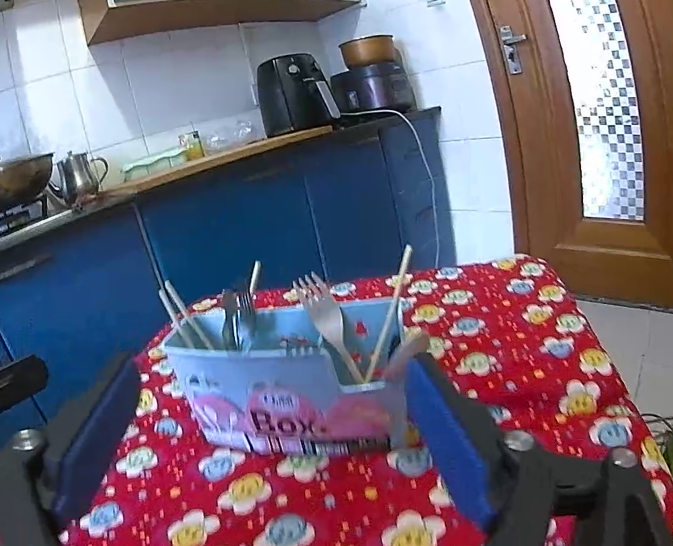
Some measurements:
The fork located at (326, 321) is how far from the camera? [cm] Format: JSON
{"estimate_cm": 32.9}

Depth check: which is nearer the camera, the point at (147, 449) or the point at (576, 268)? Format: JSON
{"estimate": "point at (147, 449)"}

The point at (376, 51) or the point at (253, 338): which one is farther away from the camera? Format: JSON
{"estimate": "point at (376, 51)"}

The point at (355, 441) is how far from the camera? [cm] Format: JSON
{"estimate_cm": 30.6}

